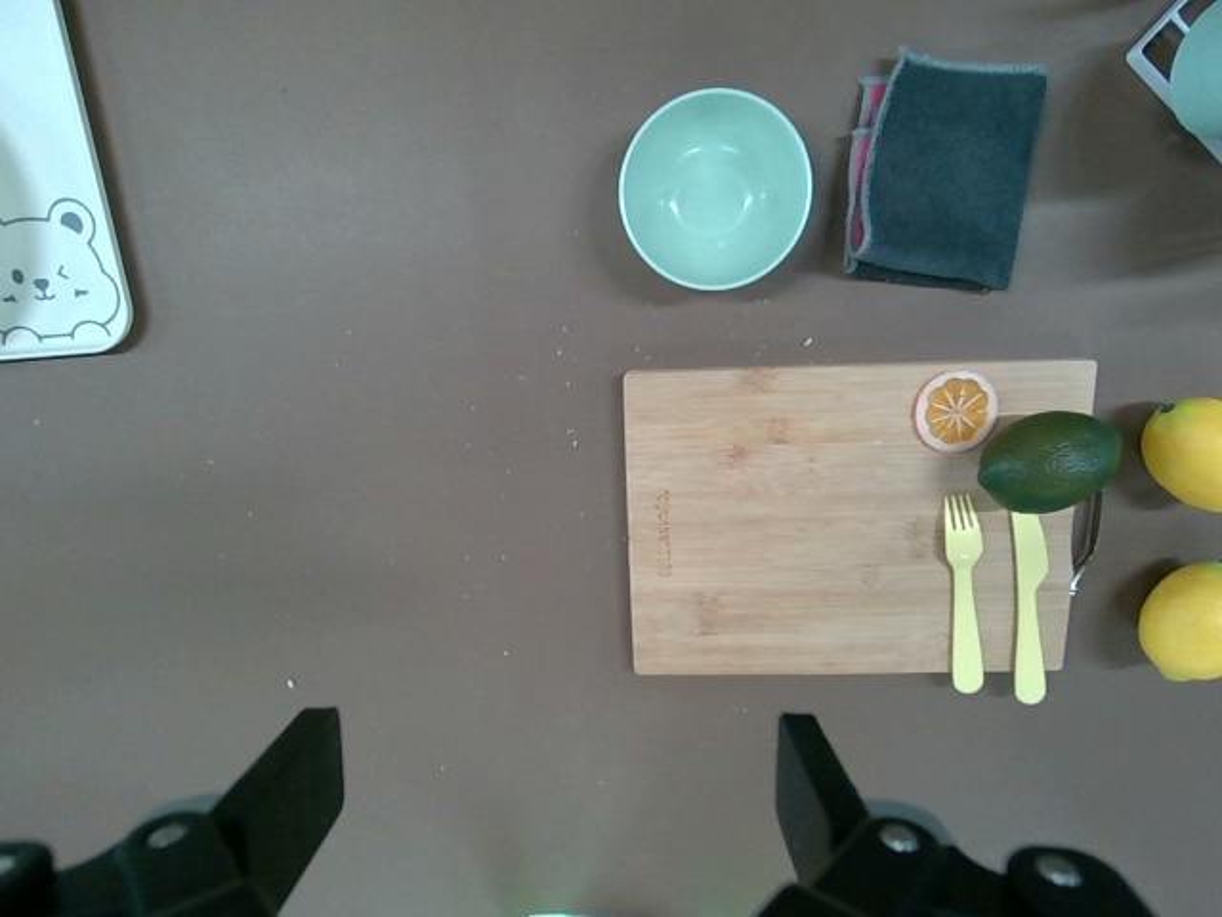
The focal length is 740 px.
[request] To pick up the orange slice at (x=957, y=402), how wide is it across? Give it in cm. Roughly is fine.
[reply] approx. 6cm
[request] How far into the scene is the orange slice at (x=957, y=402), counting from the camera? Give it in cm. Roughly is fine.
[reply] approx. 51cm
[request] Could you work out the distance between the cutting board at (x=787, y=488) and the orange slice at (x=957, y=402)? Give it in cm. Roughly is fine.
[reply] approx. 13cm
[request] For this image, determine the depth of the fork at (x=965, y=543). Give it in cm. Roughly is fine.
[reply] approx. 53cm
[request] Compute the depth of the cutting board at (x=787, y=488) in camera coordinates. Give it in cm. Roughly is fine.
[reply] approx. 54cm
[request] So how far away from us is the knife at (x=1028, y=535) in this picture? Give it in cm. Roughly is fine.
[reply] approx. 53cm
